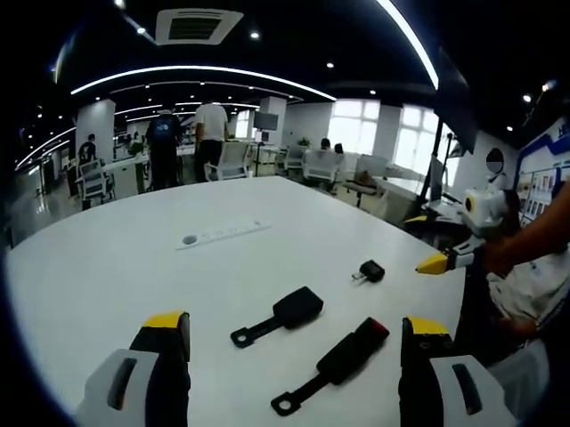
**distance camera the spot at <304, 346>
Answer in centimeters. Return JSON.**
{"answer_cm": 23.5}

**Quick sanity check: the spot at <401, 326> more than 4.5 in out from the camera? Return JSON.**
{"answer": true}

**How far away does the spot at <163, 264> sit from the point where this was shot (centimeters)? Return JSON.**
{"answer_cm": 32.2}

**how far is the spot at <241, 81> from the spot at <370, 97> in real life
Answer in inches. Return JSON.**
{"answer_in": 147.9}

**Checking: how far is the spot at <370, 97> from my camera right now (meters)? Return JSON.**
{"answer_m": 4.144}

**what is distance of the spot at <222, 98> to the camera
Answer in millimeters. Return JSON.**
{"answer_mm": 5154}

